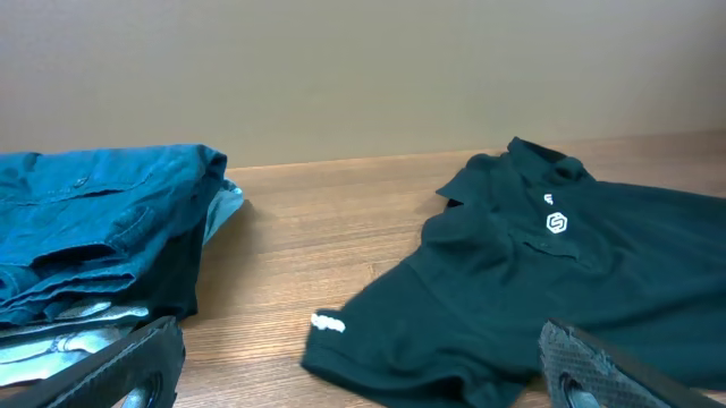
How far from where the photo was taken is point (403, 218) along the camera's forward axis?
46.0cm

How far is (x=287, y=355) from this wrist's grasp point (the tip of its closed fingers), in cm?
22.0

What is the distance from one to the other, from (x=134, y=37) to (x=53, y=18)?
0.088 metres

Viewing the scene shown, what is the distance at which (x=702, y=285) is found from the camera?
0.330 m

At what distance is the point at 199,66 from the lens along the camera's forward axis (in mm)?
507

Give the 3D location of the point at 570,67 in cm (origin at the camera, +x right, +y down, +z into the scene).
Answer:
(33.4, -22.3, 59.2)

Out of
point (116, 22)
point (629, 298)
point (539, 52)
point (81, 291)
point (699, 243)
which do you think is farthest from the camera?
point (539, 52)

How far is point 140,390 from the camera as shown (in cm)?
8.2

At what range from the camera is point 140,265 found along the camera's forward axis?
0.247 meters

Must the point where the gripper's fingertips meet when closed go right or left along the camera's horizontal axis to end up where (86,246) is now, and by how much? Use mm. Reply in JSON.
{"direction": "left", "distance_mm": 180}

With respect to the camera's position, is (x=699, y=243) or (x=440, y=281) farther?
(x=699, y=243)

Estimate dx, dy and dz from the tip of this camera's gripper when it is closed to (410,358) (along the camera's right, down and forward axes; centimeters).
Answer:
(3.6, 8.3, 18.3)

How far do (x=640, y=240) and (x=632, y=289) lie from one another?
0.090m

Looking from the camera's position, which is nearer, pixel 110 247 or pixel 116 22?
pixel 110 247

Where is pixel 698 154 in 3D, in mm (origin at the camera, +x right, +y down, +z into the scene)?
(560, -85, 610)

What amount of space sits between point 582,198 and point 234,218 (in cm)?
43.6

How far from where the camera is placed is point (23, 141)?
525 mm

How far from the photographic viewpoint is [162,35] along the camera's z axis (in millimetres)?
479

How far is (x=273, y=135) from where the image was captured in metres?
0.577

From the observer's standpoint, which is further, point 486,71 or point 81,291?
point 486,71

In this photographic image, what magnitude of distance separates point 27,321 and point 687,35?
0.893 metres

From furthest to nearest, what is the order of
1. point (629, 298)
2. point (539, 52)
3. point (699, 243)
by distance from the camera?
point (539, 52) → point (699, 243) → point (629, 298)

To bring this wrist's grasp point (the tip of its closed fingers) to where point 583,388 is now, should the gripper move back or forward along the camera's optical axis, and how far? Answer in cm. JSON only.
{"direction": "back", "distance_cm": 1.7}

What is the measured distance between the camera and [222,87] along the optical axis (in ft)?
1.731

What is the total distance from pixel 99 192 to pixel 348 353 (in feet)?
0.813

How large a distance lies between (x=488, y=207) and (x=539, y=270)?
0.312ft

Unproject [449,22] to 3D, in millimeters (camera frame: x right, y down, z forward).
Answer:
(123, -263, 526)
